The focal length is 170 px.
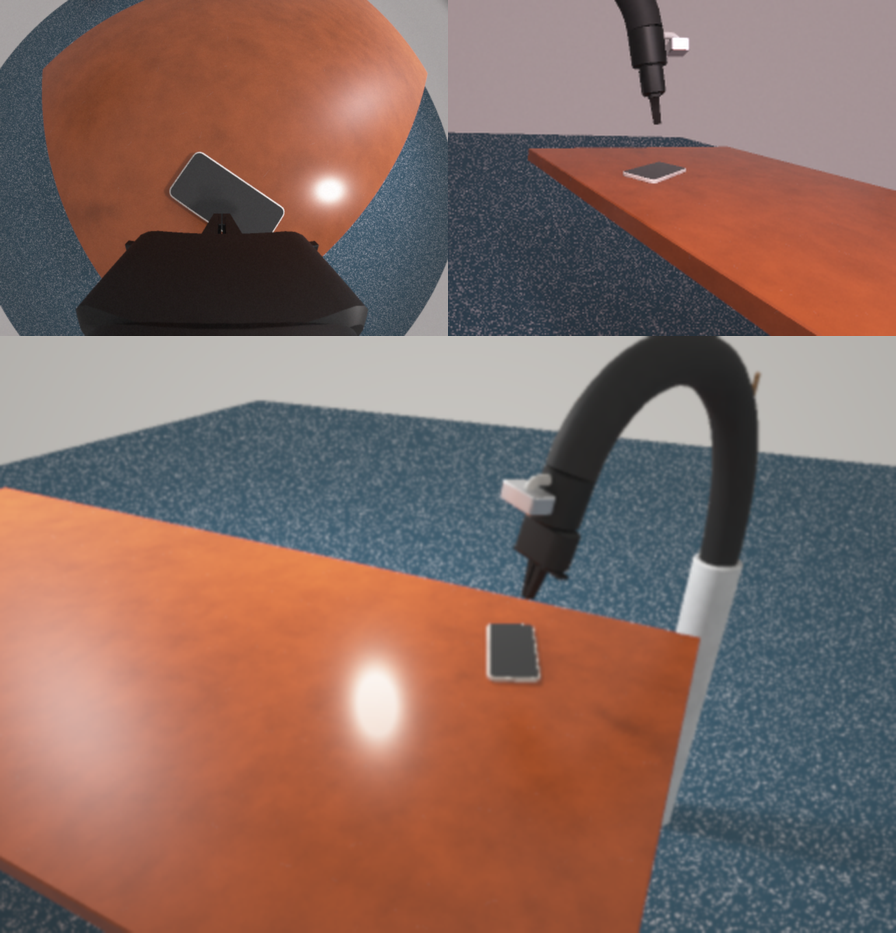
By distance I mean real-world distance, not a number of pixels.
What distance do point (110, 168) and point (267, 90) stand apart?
28.7 centimetres

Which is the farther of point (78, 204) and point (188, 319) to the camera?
point (78, 204)

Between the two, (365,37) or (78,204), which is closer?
(78,204)

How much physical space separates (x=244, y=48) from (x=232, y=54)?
33 millimetres

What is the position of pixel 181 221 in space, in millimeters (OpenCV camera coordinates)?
(-59, 75, 231)

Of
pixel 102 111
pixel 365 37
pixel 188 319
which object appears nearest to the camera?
pixel 188 319

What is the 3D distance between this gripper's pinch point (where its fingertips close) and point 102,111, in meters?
0.277

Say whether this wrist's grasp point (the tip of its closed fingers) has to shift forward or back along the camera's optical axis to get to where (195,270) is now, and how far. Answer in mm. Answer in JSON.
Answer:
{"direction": "back", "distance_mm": 91}

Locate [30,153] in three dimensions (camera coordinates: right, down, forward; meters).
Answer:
(-1.694, -0.126, 0.841)

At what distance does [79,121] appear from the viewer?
23.8cm

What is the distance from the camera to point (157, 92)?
0.839 ft

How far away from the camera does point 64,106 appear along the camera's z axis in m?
0.239

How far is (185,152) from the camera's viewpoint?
0.804ft

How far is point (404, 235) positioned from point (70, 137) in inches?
93.82

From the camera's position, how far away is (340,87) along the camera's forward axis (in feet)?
0.953

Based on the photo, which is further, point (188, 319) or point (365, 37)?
point (365, 37)

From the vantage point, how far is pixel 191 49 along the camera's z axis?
0.273 metres

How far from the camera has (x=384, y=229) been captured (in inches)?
38.80

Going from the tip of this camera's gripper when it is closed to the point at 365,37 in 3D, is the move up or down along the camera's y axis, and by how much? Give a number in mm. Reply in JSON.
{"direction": "up", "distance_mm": 517}

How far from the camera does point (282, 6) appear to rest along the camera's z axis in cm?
32.4

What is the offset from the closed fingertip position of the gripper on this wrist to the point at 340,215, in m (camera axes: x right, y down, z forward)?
(0.207, 0.040, 0.113)

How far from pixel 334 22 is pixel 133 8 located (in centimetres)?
60.7

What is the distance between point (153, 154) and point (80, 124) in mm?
172

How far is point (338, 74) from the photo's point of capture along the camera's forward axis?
29.7 cm

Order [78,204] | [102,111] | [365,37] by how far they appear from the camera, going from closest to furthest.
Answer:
[78,204], [102,111], [365,37]

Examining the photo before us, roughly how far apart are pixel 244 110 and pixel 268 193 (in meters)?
0.133

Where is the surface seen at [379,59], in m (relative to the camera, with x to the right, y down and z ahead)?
(0.531, -0.371, 0.340)
